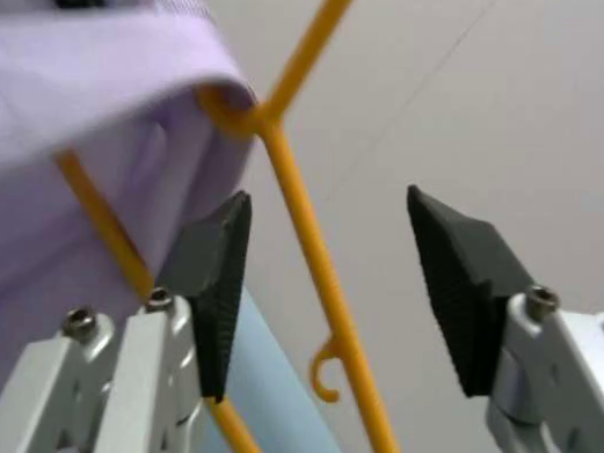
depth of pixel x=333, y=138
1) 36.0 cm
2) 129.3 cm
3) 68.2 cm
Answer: 3
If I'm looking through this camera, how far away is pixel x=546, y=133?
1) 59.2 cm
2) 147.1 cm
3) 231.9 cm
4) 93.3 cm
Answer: 1
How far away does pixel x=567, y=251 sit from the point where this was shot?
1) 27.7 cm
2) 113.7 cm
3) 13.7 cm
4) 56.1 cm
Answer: 4
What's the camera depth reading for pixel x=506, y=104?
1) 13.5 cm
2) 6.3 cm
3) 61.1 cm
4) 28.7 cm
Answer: 3
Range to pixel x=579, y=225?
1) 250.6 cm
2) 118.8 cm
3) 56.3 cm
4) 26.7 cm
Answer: 3
